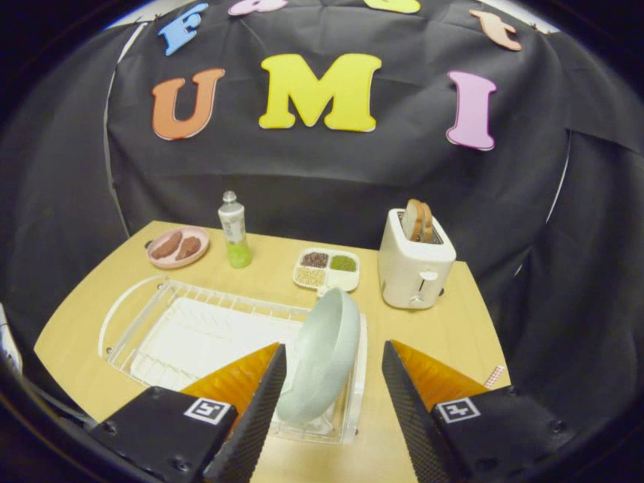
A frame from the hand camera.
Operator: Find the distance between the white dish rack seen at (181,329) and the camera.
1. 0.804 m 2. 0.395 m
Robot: 2. 0.395 m
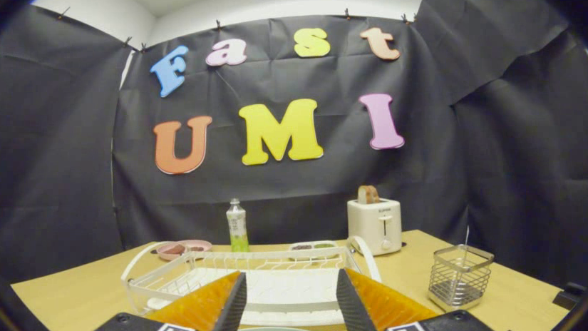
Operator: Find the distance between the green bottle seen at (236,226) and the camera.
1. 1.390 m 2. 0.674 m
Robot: 2. 0.674 m
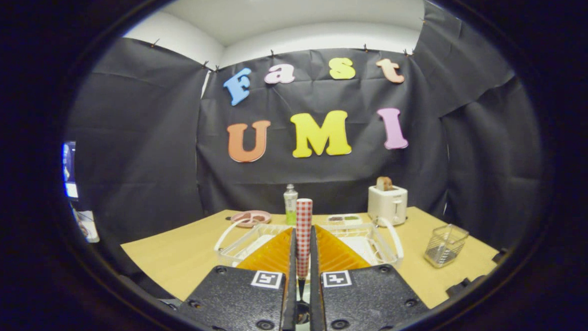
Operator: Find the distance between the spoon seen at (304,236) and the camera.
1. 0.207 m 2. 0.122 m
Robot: 2. 0.122 m
